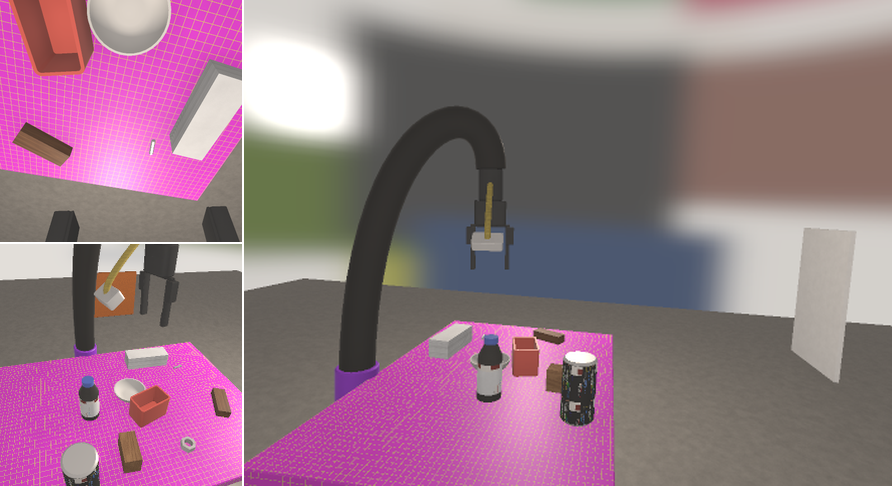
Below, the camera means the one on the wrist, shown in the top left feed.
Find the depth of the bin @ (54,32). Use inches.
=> about 12.0 in
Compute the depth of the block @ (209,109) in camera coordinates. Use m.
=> about 0.306 m
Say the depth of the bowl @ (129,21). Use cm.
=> about 28.7 cm
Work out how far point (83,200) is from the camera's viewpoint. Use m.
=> about 2.057 m
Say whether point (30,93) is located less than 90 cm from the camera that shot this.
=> yes
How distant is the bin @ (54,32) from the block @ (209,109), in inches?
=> about 9.2 in
